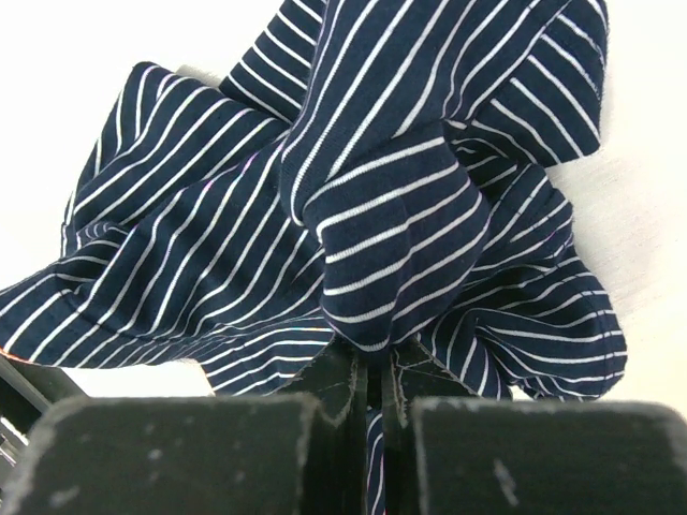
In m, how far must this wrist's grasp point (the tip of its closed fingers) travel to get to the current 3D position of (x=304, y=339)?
0.03

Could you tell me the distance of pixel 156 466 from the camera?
1.28 inches

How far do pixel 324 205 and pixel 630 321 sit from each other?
0.12 metres

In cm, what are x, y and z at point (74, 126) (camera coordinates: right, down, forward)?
(-9.4, -4.6, 17.0)

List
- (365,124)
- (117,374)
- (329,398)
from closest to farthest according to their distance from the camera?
(329,398) < (365,124) < (117,374)

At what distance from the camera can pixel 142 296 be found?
5.50 inches

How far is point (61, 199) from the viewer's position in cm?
18.3

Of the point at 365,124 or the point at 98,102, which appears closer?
the point at 365,124

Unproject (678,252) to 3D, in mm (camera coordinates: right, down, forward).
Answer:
(111, -2, 144)

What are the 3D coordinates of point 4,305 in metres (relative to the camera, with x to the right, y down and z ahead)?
(-0.085, 0.012, 0.123)

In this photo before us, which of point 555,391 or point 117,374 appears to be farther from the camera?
point 117,374

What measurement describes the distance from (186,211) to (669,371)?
176 millimetres

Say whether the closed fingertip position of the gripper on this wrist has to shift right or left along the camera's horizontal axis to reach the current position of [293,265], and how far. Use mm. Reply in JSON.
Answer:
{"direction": "left", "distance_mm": 26}

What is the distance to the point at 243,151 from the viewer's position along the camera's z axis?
0.481ft

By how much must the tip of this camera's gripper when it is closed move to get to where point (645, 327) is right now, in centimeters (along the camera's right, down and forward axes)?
(9.6, 0.8, 0.6)

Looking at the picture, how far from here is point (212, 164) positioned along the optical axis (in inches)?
5.86

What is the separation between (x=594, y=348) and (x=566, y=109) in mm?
67

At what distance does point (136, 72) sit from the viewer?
0.491 ft

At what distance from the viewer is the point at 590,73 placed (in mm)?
118

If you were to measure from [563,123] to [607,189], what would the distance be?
0.03m

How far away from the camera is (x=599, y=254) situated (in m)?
0.15

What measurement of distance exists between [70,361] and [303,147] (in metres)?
0.09

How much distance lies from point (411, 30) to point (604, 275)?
10.5 centimetres

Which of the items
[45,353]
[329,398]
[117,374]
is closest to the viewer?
[329,398]

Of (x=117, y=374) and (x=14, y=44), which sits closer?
(x=14, y=44)

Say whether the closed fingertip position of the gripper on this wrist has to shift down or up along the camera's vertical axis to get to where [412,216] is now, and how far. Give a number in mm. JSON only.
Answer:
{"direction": "up", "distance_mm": 27}

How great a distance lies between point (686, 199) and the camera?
0.14m
